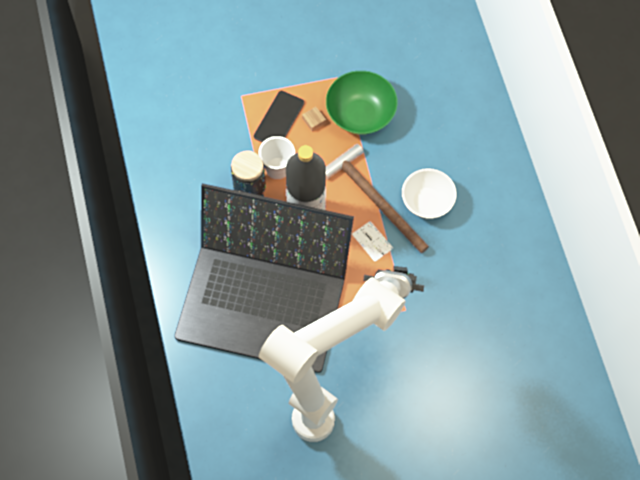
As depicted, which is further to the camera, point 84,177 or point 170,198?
point 170,198

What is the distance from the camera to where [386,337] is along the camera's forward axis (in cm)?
283.3

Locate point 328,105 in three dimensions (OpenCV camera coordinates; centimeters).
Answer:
(2.0, -32.0, 301.8)

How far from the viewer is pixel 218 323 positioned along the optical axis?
283.2 cm

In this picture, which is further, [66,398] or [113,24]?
[66,398]

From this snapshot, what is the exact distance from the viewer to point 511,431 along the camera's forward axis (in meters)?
2.748

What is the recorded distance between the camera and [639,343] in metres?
2.546

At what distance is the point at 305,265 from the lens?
2.866 meters

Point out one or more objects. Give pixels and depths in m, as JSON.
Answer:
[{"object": "bottle", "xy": [306, 179], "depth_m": 2.710}, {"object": "bowl", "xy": [361, 102], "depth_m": 3.067}]

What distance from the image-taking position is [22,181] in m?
3.751

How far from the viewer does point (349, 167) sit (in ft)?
9.753

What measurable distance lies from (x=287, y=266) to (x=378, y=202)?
26.2cm

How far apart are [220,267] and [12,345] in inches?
37.24

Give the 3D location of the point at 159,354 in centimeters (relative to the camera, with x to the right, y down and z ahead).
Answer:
(-44.8, 32.0, 353.9)

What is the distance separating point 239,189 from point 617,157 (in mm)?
1390

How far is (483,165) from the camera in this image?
3005 millimetres

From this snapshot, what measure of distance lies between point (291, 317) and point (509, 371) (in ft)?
1.633
